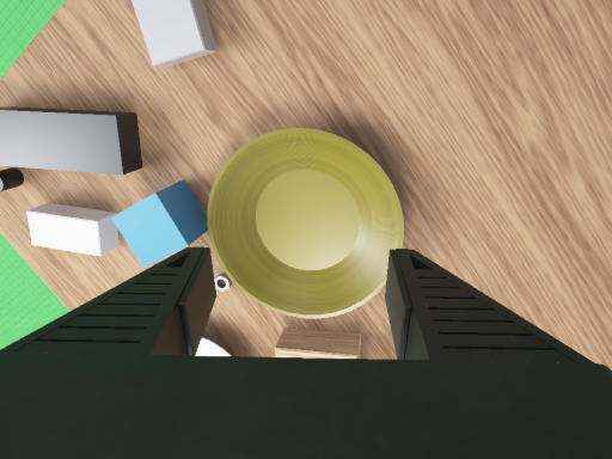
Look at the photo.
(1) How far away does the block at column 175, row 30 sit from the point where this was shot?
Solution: 27 cm
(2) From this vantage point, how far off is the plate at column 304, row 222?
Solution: 32 cm
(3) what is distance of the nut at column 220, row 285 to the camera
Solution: 35 cm
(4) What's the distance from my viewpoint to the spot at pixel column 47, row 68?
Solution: 32 cm
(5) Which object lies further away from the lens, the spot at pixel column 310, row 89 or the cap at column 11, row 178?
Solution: The cap at column 11, row 178
